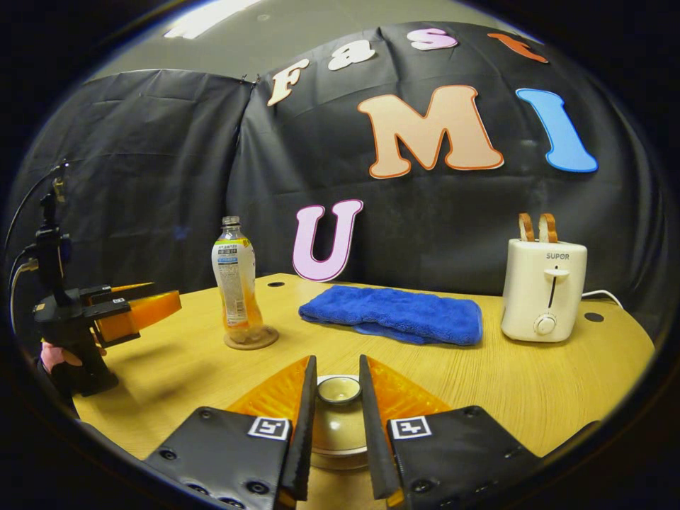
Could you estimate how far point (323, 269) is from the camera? approx. 80.8cm
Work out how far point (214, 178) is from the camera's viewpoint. approx. 92.5cm
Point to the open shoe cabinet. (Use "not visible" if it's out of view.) not visible
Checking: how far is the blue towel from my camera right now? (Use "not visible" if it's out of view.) approx. 37.2cm
